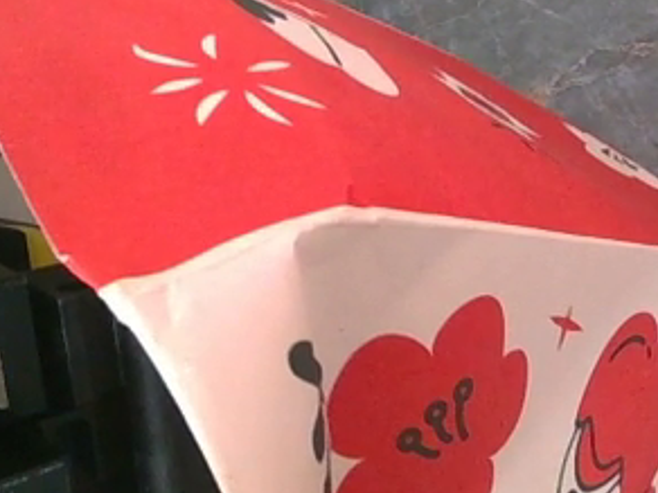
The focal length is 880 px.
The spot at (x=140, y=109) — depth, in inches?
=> 3.4 in.
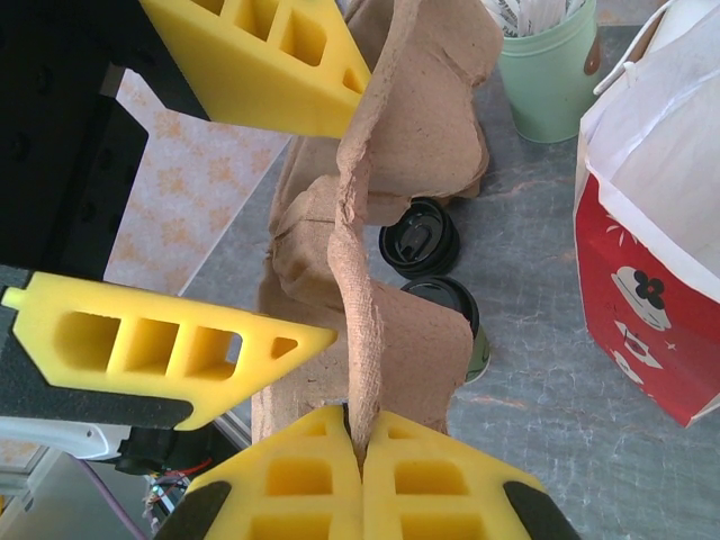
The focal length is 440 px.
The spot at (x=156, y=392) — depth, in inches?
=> 3.4 in.
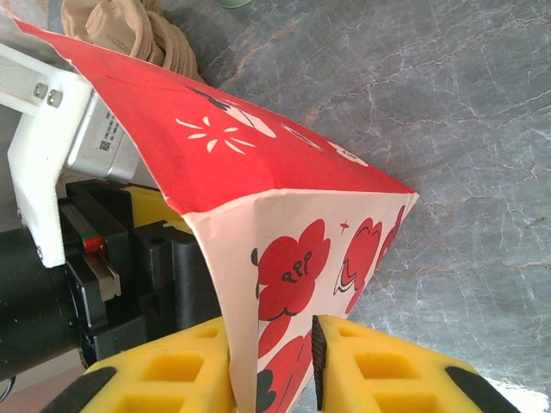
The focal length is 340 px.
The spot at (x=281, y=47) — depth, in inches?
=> 14.1 in.
